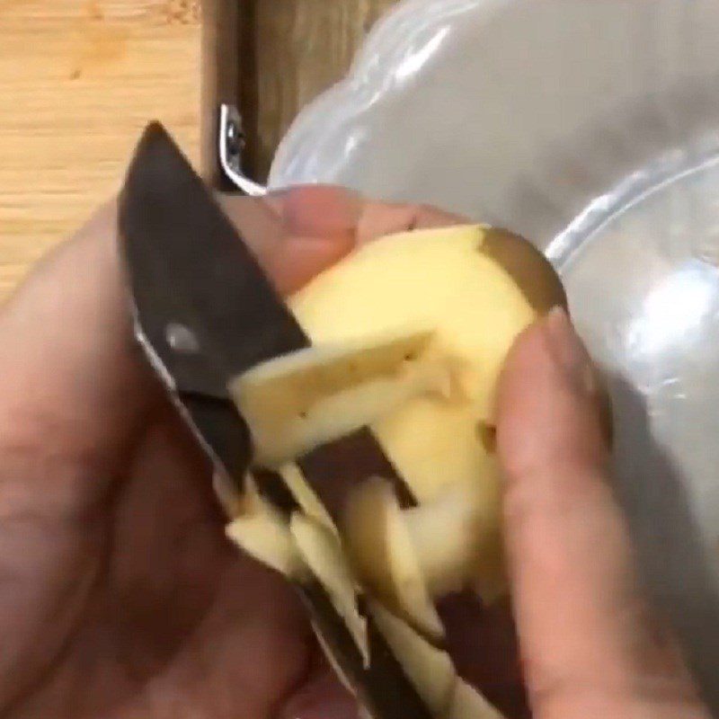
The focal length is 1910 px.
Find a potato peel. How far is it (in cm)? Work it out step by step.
Position in the image: (387, 555)
Endpoints: (355, 487), (425, 634)
Apparent size = sqrt((425 - 355)**2 + (634 - 487)**2) = 163 px
Actual size ~ 3.0 cm
Depth = focal length * actual size / apparent size = 1910 * 3.0 / 163 = 35.2 cm
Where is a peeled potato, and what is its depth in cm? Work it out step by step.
Position in the image: (465, 338)
Endpoints: (424, 230), (486, 594)
Apparent size = sqrt((486 - 424)**2 + (594 - 230)**2) = 369 px
Actual size ~ 7.0 cm
Depth = focal length * actual size / apparent size = 1910 * 7.0 / 369 = 36.2 cm
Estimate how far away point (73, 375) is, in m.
0.399
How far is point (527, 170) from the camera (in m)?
0.488
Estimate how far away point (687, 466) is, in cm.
47.3
